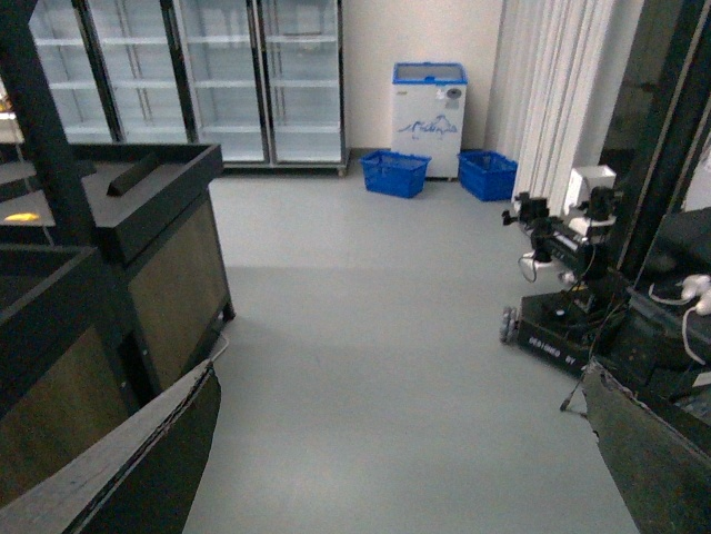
1. What's the straight distance from point column 687, row 458 over to point column 199, row 455? Give it in inches. A rough figure will do. Number only.
3
2. Is it more than 2 inches from the camera to point column 162, row 497? Write 1 for yes and 0 for no.
1
3. Point column 199, row 455 vs point column 101, row 461: is the first one farther from the camera? Write 1 for yes and 0 for no.
1
4. How far does the camera sit from point column 199, row 384? Give it in inches. A rough figure will do. Number only.
3
5. What distance is point column 149, row 516 from the camera at? Give it in inches. A rough figure will do. Number only.
3
6. At what distance from the camera does point column 687, row 458 appear? Give it in inches. A rough figure will do. Number only.
3
7. At what distance from the camera does point column 148, row 496 appear? Give it in inches. A rough figure will do. Number only.
3
